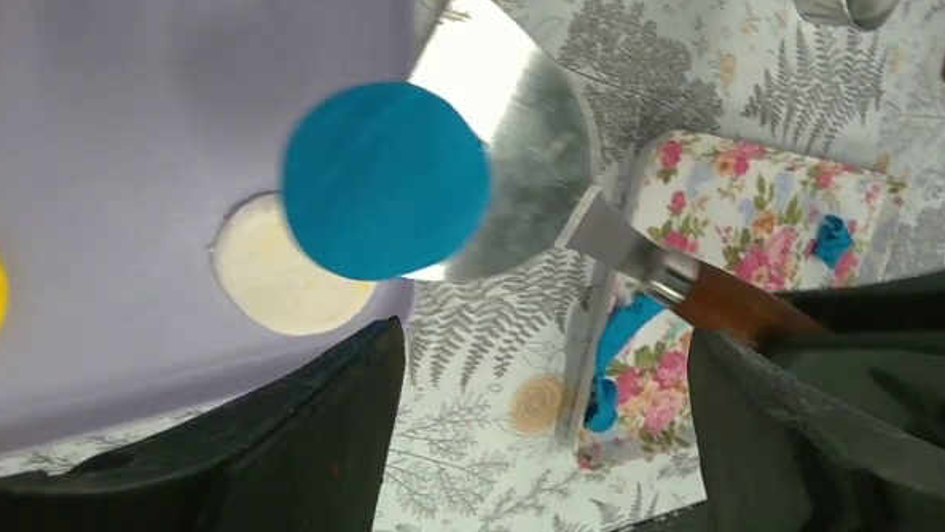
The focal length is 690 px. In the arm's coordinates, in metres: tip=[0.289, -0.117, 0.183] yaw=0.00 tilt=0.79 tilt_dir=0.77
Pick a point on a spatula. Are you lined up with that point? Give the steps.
Spatula: pixel (486, 67)
Where the gripper would land if it went straight down: (403, 249)
Error right in the image ≈ 0.024 m
Error up in the image ≈ 0.053 m
Image right, in the arm's axes = (cos(yaw), sin(yaw)) = (cos(0.00), sin(0.00)) = (1.000, 0.000)
Image up, in the arm's axes = (-sin(yaw), cos(yaw)) = (0.000, 1.000)
Move = error right × image right + error up × image up = 0.024 × (1.000, 0.000) + 0.053 × (0.000, 1.000) = (0.024, 0.053) m
New position = tip + move = (0.289, -0.117) + (0.024, 0.053) = (0.313, -0.064) m
Distance to move = √(0.024² + 0.053²) = 0.058 m
Lined up (within 0.02 m)? 0.058 ≥ 0.02, so no
